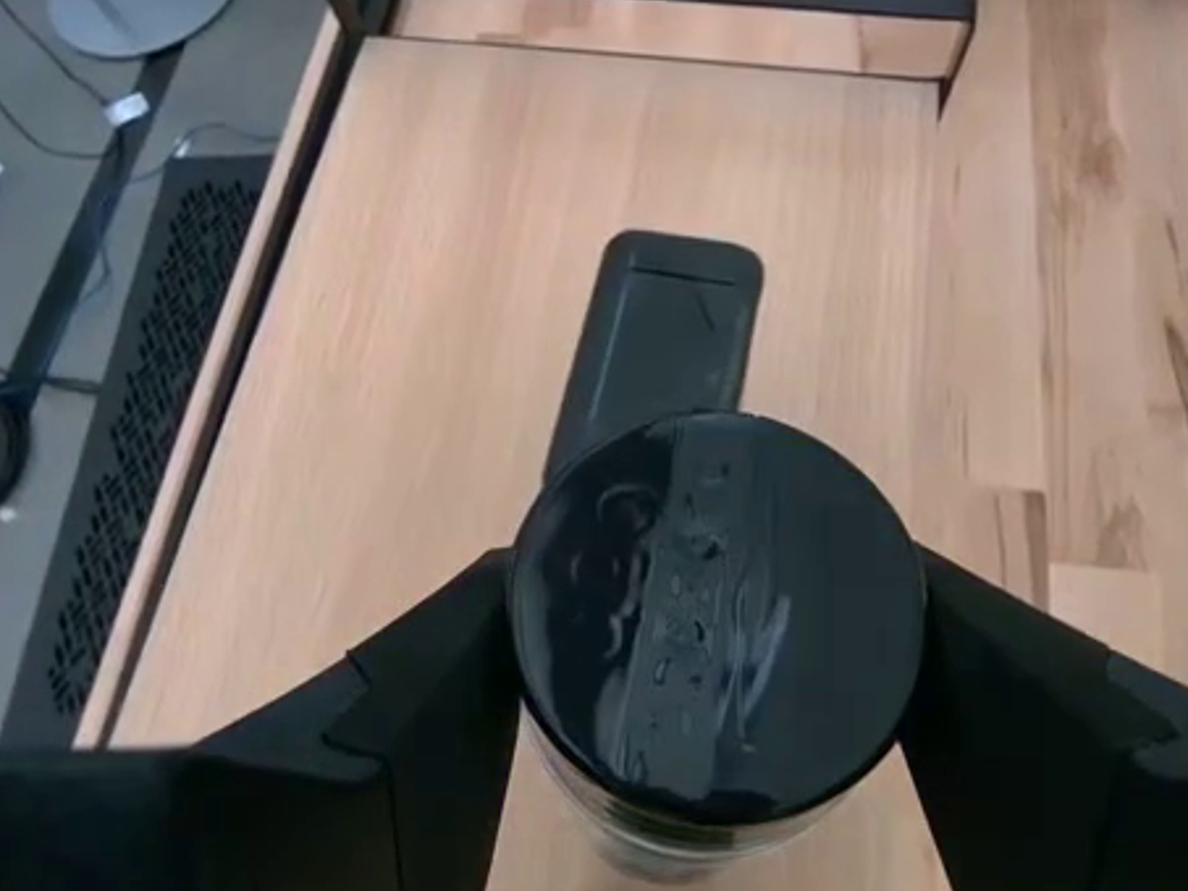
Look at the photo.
1. open gripper how much for the black lid seen at (719, 590) (millimetres)?
42 millimetres
